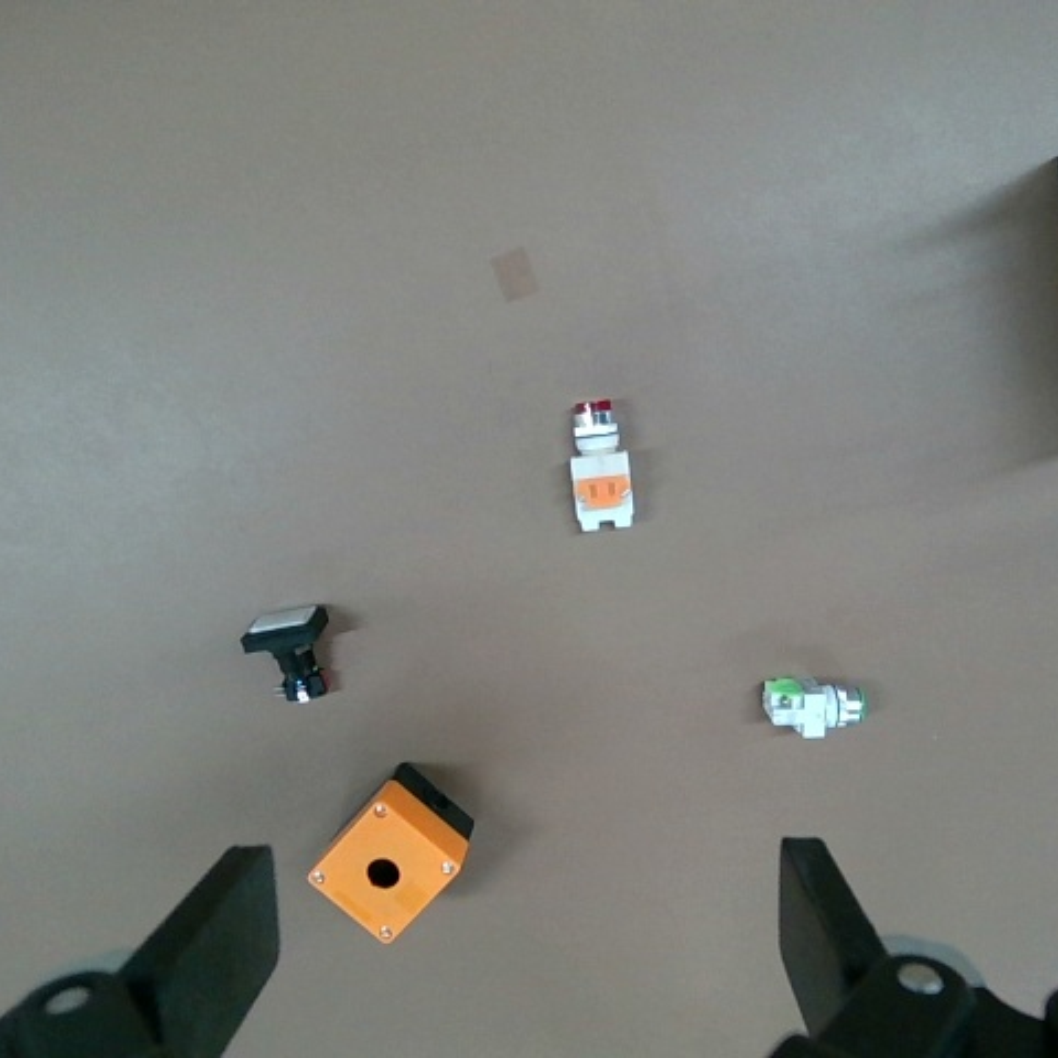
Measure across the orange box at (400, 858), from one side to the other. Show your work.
Actual size: about 7.5 cm
Edge pixels: (352, 818), (440, 891)
Apparent size = sqrt((440 - 352)^2 + (891 - 818)^2) = 114 px
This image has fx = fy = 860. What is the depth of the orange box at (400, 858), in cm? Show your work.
Distance = focal length * actual size / apparent size = 860 * 7.5 / 114 = 56.6 cm
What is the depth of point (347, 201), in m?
0.546
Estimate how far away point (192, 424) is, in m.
0.573
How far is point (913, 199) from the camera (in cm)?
53.8
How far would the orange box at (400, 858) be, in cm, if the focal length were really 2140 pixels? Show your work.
Distance = focal length * actual size / apparent size = 2140 * 7.5 / 114 = 140.8 cm
